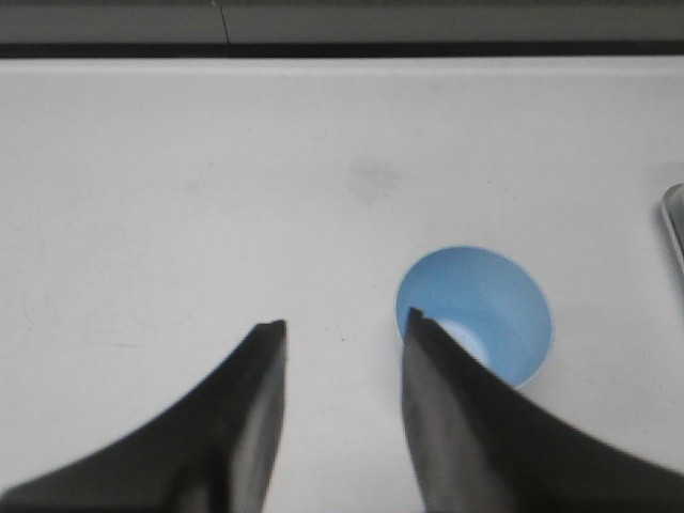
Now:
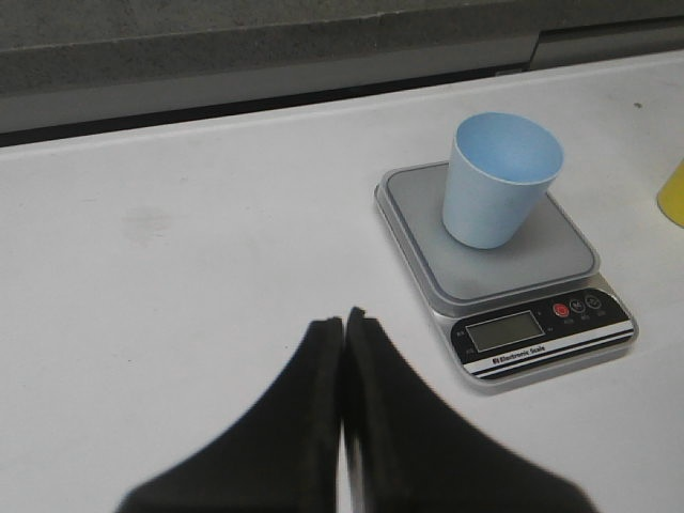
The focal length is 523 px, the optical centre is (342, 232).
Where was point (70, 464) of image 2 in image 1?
hidden
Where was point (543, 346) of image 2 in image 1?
out of view
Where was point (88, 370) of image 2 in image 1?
[302, 339]
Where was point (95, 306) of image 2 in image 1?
[315, 266]
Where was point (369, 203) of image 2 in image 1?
[646, 209]
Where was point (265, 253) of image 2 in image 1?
[504, 246]
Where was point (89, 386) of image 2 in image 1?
[302, 358]
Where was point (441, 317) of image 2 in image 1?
out of view
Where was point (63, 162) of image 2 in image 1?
[294, 88]
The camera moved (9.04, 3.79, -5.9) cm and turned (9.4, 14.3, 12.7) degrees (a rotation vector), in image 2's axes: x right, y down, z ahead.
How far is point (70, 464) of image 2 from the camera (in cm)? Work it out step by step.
Same point in image 1: hidden, so can't triangulate
Estimated depth: about 31.9 cm
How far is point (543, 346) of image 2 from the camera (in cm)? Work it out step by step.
Same point in image 1: out of view, so can't triangulate
Estimated depth: about 37.4 cm
